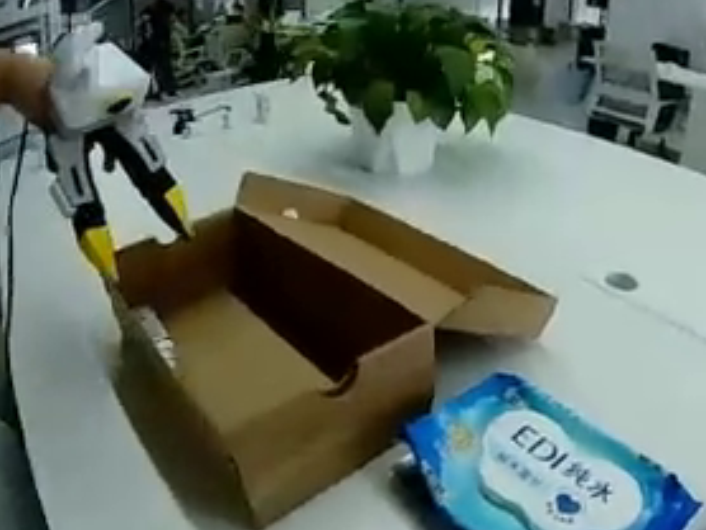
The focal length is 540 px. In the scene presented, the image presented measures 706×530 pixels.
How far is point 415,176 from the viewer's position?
0.870 metres

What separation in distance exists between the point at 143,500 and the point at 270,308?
0.239m

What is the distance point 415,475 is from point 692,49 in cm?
561.0

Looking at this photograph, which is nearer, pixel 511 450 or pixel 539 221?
pixel 511 450

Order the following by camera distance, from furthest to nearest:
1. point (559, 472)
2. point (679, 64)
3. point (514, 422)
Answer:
1. point (679, 64)
2. point (514, 422)
3. point (559, 472)

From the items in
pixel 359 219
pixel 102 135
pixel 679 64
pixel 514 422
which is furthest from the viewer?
pixel 679 64

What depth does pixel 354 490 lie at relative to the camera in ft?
1.083

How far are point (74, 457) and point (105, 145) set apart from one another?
10.28 inches

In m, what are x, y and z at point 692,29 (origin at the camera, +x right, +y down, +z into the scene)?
(3.195, -2.529, 4.191)

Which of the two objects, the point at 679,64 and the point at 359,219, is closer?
the point at 359,219

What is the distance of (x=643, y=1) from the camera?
4464 millimetres

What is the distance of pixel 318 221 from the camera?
0.625 meters

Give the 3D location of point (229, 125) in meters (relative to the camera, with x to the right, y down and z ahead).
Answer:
(-0.319, -0.360, 1.316)

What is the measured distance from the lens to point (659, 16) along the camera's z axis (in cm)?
439.7

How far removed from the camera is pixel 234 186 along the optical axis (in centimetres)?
88.2

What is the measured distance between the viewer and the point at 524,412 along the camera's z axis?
32.8 cm

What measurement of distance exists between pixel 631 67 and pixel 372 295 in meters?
3.275

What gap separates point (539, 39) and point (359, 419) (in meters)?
6.212

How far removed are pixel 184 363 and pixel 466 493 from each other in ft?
0.935

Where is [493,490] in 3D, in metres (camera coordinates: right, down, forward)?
(0.078, 0.128, 0.277)

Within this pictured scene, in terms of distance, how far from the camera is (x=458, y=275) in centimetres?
51.8

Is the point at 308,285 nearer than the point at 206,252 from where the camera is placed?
Yes

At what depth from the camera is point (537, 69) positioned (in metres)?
5.220
